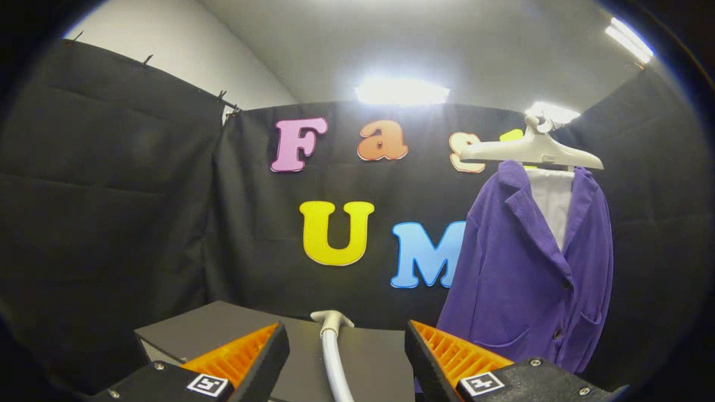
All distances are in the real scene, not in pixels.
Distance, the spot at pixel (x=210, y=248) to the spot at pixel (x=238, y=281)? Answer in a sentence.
The estimated distance from the spot at pixel (x=238, y=281) to the spot at pixel (x=210, y=248) is 22.1cm.

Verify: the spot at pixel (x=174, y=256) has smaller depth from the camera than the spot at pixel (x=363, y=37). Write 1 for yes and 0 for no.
1

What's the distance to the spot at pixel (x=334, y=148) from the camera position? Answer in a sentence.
From the lens, the spot at pixel (x=334, y=148) is about 113.0cm away.

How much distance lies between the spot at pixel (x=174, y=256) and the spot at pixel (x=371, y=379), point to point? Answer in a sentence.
Taking depth into account, the spot at pixel (x=174, y=256) and the spot at pixel (x=371, y=379) are 93.1cm apart.

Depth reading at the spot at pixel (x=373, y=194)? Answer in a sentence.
The camera depth at the spot at pixel (x=373, y=194) is 105.7cm.

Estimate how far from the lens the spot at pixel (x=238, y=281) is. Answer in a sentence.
The z-distance from the camera to the spot at pixel (x=238, y=281) is 94.9cm.

